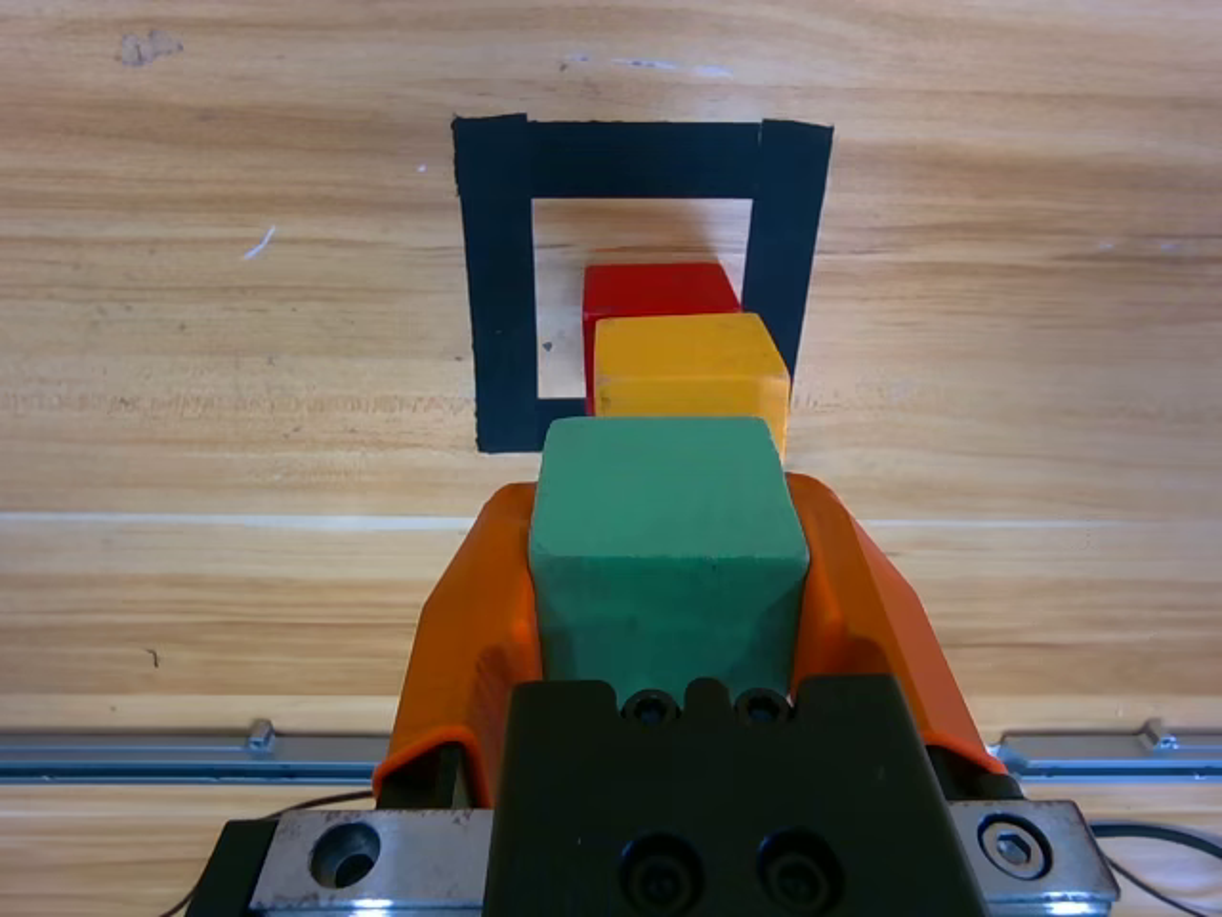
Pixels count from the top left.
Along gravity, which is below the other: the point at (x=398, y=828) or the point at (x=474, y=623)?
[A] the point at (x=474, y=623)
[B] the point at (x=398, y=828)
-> [A] the point at (x=474, y=623)
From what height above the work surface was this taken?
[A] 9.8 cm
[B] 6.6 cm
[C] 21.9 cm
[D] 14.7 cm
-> [C] 21.9 cm
